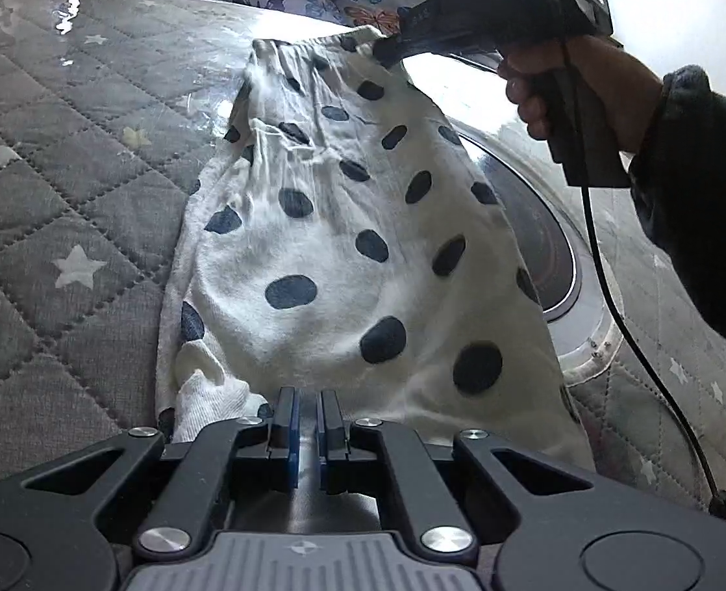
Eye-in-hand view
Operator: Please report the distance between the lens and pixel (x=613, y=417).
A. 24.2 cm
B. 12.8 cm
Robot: A
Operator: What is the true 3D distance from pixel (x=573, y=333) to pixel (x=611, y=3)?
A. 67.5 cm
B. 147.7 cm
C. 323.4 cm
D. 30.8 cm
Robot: C
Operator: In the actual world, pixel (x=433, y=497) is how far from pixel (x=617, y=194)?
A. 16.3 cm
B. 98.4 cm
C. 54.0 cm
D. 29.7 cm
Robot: C
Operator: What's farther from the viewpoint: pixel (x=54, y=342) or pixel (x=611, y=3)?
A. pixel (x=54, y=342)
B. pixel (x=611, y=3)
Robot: B
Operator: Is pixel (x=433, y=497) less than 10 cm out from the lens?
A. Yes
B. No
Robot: A
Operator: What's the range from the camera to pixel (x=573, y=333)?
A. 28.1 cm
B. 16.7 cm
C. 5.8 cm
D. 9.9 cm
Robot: A
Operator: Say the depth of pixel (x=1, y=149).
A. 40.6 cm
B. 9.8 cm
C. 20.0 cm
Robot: C
